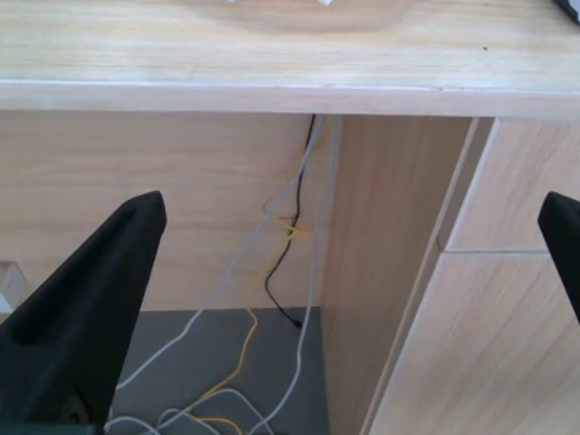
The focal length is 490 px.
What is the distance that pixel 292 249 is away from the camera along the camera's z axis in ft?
3.534

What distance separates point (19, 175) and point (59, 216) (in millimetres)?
117

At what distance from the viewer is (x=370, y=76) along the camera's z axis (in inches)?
11.30

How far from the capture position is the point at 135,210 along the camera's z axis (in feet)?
0.388

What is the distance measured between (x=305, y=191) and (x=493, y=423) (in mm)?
522

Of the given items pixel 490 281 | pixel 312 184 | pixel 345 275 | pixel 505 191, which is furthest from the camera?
pixel 312 184

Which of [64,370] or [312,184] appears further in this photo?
[312,184]

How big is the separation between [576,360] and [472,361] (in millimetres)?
128

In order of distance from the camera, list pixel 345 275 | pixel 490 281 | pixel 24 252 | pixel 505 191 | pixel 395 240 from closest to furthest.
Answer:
pixel 505 191, pixel 490 281, pixel 395 240, pixel 345 275, pixel 24 252

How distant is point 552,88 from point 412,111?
8.7 cm

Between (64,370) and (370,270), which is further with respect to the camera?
(370,270)

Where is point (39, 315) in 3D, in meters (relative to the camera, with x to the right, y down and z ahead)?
(-0.044, 0.017, 0.087)

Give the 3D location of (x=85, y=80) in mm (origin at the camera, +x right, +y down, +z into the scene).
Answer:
(-116, -77, 281)

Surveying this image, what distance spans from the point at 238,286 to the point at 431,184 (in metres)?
0.848

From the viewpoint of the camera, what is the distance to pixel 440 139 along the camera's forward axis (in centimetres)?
37.2

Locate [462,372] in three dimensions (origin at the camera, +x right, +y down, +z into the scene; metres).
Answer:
(0.190, 0.173, 0.523)

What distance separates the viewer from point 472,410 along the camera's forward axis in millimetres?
604

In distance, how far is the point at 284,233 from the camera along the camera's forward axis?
41.11 inches

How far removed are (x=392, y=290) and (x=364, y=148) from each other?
221 millimetres

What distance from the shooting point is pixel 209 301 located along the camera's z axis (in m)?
1.221

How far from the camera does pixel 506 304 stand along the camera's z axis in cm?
43.5

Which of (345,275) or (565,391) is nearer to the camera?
(565,391)

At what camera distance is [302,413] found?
3.546ft
